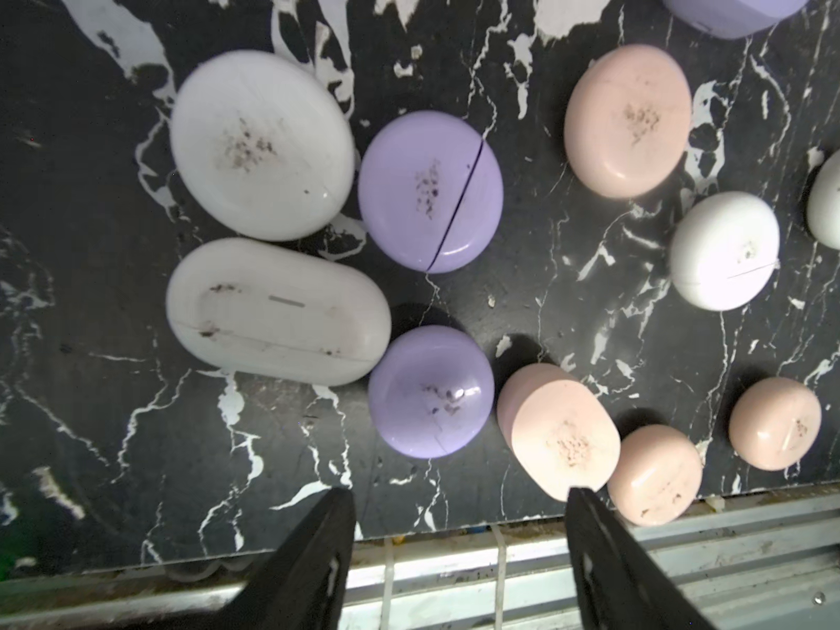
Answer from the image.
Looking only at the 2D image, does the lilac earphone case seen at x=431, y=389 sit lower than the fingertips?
no

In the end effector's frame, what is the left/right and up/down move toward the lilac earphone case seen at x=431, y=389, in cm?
1.2 centimetres to the left, then 0.5 centimetres up

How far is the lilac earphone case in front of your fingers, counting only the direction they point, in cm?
4.1 centimetres

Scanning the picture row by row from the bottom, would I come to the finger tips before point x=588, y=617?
no

